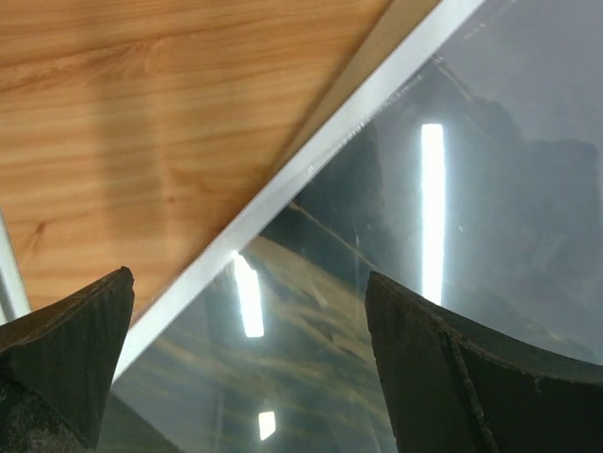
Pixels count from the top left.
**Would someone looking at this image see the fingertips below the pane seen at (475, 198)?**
Yes.

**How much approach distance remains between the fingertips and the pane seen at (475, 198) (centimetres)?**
The pane seen at (475, 198) is 4.8 centimetres ahead.

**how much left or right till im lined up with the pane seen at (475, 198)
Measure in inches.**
4.1 inches to the right.

